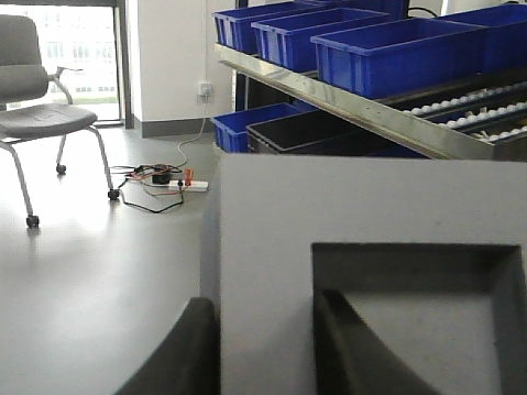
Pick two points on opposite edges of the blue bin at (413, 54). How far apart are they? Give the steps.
Actual size ≈ 53.7 cm
Edges: (319, 71), (483, 43)
Size in pixels = √((483 − 319)² + (71 − 43)²) = 166 px
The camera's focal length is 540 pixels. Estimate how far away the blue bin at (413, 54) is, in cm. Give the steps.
Distance = focal length × actual size / size in pixels = 540 × 53.7 / 166 = 174.7 cm
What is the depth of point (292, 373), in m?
0.109
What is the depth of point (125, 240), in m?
2.392
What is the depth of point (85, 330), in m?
1.800
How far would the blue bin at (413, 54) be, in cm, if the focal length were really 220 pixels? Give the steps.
Distance = focal length × actual size / size in pixels = 220 × 53.7 / 166 = 71.2 cm
